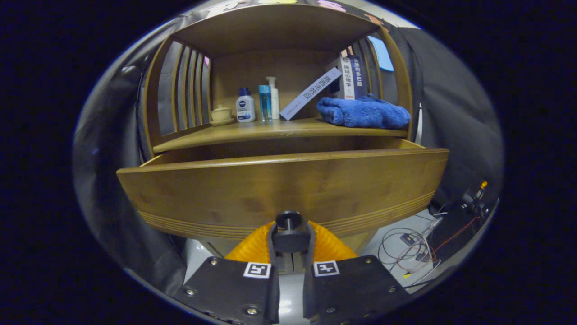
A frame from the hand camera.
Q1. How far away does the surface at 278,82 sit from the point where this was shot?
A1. Depth: 459 mm.

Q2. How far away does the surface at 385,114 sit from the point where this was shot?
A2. Depth: 213 mm.

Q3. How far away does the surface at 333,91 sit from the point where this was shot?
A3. Depth: 423 mm.

